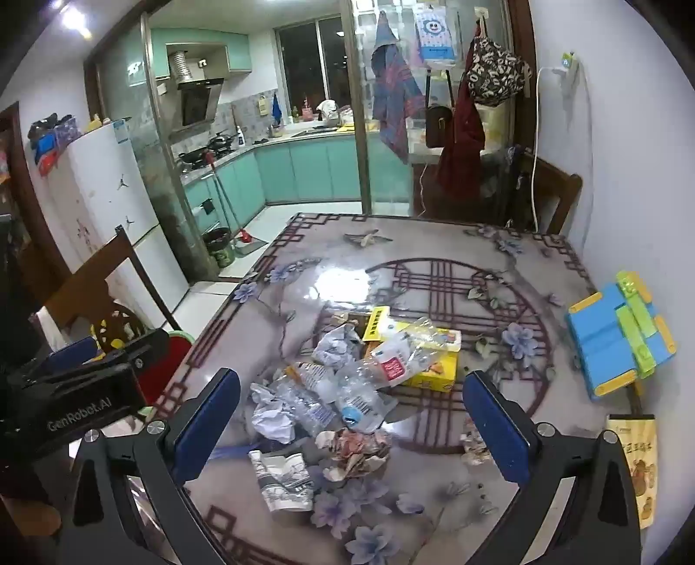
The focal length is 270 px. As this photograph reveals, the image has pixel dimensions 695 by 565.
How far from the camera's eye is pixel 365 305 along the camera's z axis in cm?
51.2

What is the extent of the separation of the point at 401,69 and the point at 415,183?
0.56m

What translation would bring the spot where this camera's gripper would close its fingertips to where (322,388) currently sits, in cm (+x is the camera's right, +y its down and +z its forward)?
(-3.6, 9.4, 22.4)

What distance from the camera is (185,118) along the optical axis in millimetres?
1861

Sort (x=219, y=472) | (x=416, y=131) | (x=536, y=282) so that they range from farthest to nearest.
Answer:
(x=416, y=131) → (x=536, y=282) → (x=219, y=472)

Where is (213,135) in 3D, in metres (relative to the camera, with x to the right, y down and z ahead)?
(-1.583, -1.857, 2.458)

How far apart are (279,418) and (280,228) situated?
2368 mm

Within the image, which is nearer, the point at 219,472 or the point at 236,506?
the point at 236,506

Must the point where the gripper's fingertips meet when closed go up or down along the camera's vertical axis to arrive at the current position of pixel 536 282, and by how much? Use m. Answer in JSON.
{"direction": "up", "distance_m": 0.062}

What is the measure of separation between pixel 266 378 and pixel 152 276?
1.68m

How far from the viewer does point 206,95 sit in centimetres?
192.4

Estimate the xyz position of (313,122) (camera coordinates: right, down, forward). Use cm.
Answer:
(-41.3, -203.4, 269.5)

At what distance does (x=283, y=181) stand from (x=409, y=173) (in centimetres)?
202.1

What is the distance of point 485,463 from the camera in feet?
0.87

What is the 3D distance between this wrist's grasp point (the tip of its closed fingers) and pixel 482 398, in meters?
0.07

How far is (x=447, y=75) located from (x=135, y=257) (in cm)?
132.1

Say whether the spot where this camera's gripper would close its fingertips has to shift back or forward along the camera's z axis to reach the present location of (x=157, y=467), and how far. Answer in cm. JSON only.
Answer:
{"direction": "back", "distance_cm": 8.2}

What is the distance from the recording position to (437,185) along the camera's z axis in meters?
1.11

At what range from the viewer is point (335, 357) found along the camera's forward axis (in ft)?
1.24

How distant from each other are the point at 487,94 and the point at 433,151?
396 mm

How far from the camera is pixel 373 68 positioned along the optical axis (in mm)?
813

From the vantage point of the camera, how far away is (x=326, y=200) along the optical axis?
2835 mm

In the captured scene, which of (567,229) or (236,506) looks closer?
(236,506)

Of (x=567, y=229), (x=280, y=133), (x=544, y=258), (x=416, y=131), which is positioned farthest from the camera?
(x=280, y=133)

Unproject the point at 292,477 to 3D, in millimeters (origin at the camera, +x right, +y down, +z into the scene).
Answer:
(-67, 223, 264)

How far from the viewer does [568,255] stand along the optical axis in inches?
22.47

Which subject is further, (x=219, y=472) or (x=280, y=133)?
(x=280, y=133)
